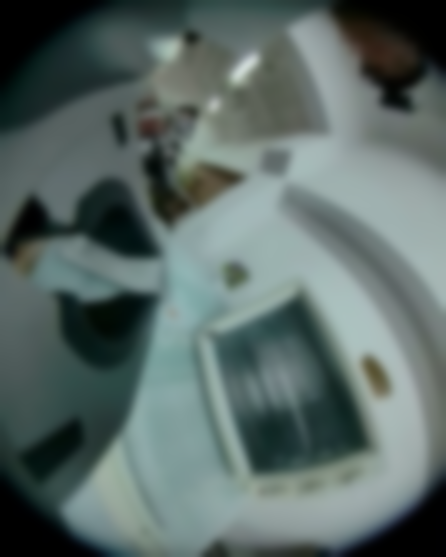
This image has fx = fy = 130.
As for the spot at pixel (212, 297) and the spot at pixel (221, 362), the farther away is the spot at pixel (212, 297).
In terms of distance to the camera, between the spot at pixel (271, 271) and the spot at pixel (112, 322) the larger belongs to the spot at pixel (271, 271).
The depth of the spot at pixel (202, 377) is 9 in.
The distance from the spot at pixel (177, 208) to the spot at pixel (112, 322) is 115 in.
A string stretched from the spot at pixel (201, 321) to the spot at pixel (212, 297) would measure 6 in.
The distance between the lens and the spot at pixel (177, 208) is 97 in.
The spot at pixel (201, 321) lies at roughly 14 in from the camera.
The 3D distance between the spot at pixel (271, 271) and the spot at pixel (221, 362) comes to 22 in.
